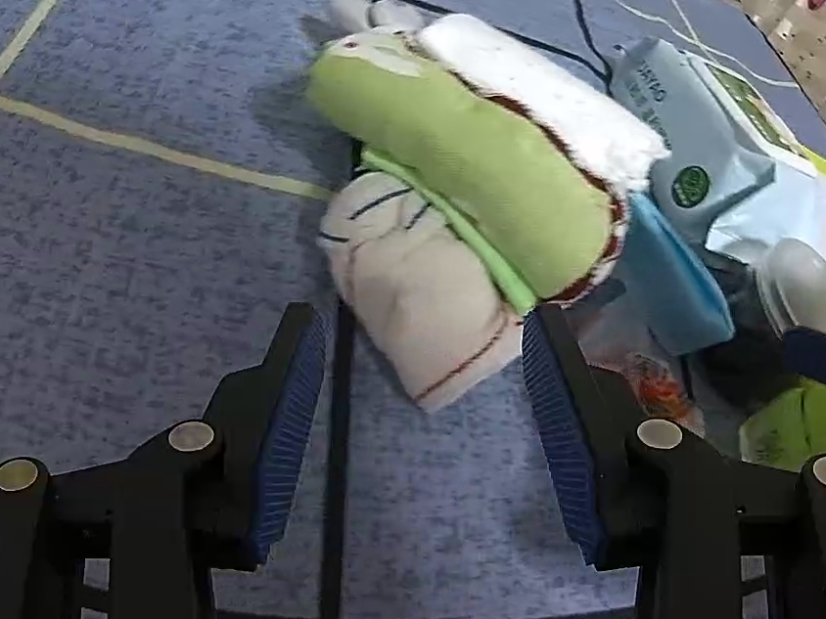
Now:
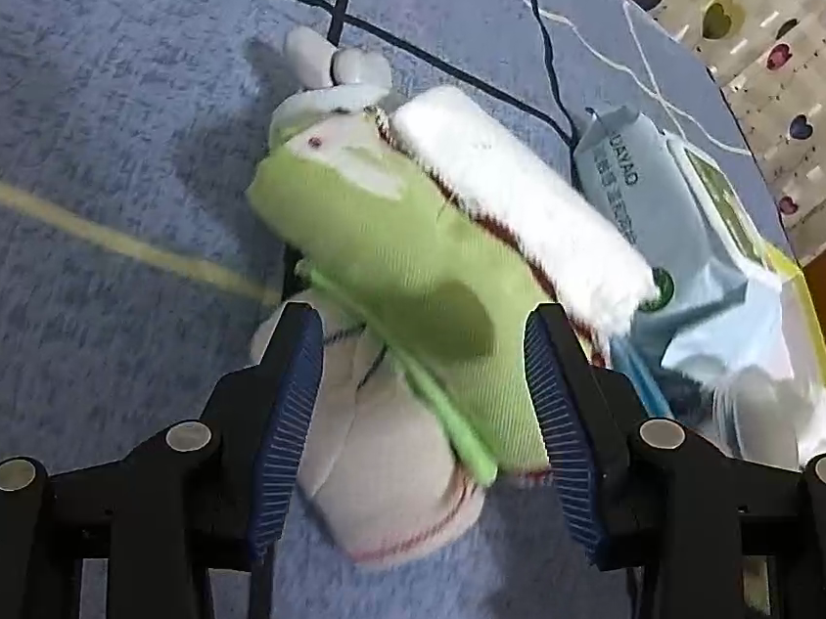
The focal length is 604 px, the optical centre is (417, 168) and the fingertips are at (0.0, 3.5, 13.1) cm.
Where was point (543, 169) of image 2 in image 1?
[549, 65]
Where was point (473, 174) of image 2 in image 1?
[486, 69]
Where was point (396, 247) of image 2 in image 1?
[423, 115]
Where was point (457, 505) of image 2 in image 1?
[502, 325]
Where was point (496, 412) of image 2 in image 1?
[522, 240]
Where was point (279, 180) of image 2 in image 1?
[324, 76]
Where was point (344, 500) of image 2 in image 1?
[404, 332]
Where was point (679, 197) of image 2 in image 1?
[704, 102]
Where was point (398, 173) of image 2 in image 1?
[419, 64]
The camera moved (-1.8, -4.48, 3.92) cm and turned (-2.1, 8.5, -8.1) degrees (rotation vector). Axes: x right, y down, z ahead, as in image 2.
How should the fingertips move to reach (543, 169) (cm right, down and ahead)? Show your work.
Match in image 1: (549, 65)
Lens distortion: small
With the camera's turn undone = (549, 65) rotated by (2.1, -8.5, 8.1) degrees = (473, 58)
Shift in y = 58 − 169 = -111 px
Pixels from centre = 58 − 168 = -110 px
Depth = (focal length × move down − pixels from centre × move ahead) ÷ shift = (604 × (-4.48) − (-110) × 3.92) ÷ (-111) = (-2705.92 − (-431.2)) ÷ (-111) = -2274.72 ÷ (-111) = 20.5 cm
Right of the camera = (x − centre x) × depth ÷ focal length = (543 − 417) × 20.5 ÷ 604 = 4.3 cm
Down from the camera = (y − centre y) × depth ÷ focal length = (169 − 168) × 20.5 ÷ 604 = 0.0 cm
From the fingertips = (right, down, depth) − fingertips = (4.3, 0.0, 20.5) − (0.0, 3.5, 13.1) = (4.3, -3.5, 7.4) cm
Between the fingers? no
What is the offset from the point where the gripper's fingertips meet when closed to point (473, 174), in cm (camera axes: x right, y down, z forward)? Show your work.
Match in image 1: (486, 69)
Lens distortion: small
With the camera's turn undone = (486, 69) rotated by (2.1, -8.5, 8.1) degrees = (411, 51)
Shift in y = 51 − 174 = -123 px
Pixels from centre = 51 − 168 = -117 px
Depth = (focal length × move down − pixels from centre × move ahead) ÷ shift = (604 × (-4.48) − (-117) × 3.92) ÷ (-123) = (-2705.92 − (-458.64)) ÷ (-123) = -2247.28 ÷ (-123) = 18.3 cm
Right of the camera = (x − centre x) × depth ÷ focal length = (473 − 417) × 18.3 ÷ 604 = 1.7 cm
Down from the camera = (y − centre y) × depth ÷ focal length = (174 − 168) × 18.3 ÷ 604 = 0.2 cm
From the fingertips = (right, down, depth) − fingertips = (1.7, 0.2, 18.3) − (0.0, 3.5, 13.1) = (1.7, -3.3, 5.2) cm
Between the fingers? no
